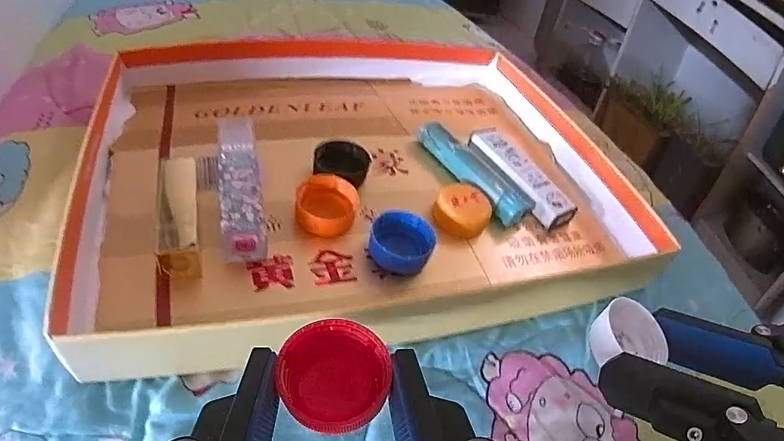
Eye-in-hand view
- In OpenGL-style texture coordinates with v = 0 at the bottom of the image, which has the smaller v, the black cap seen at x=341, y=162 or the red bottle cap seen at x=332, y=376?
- The red bottle cap.
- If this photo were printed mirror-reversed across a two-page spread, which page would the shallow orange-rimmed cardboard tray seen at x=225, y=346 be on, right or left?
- Right.
